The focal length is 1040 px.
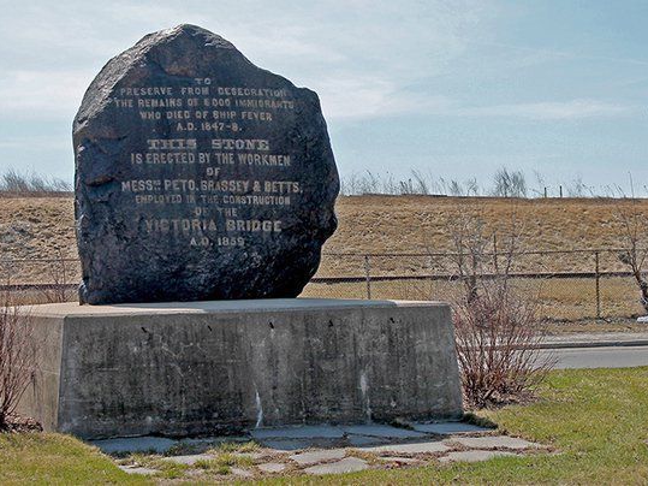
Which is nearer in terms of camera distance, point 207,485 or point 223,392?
point 207,485

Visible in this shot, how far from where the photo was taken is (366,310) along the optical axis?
9.13 m

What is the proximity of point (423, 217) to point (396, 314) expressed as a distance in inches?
1636

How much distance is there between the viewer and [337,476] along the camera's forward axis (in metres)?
6.82

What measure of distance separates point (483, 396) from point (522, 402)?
0.39m

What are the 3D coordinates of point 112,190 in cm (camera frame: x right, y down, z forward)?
(-208, -51, 1017)

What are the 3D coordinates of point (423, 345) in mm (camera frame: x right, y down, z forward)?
(892, 919, 9316)

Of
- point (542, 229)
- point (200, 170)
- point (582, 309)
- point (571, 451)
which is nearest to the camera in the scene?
point (571, 451)

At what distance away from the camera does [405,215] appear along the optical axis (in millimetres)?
50679

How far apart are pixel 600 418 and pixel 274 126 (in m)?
4.31

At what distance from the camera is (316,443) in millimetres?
8102

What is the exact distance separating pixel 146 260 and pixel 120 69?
6.73 ft

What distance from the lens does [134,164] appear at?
10.3 meters

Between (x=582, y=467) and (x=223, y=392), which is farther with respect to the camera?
(x=223, y=392)

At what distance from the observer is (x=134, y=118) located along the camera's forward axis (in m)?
10.4

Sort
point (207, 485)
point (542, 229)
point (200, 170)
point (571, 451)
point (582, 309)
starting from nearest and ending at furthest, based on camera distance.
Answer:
point (207, 485), point (571, 451), point (200, 170), point (582, 309), point (542, 229)

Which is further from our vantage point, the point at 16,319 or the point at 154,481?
the point at 16,319

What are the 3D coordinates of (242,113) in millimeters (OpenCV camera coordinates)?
(-845, -1336, 10736)

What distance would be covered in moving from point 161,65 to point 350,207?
42.4 m

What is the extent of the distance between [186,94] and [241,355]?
3.26 metres

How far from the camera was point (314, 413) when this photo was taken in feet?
29.0

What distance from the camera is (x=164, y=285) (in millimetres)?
10175

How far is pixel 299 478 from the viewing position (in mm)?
6811
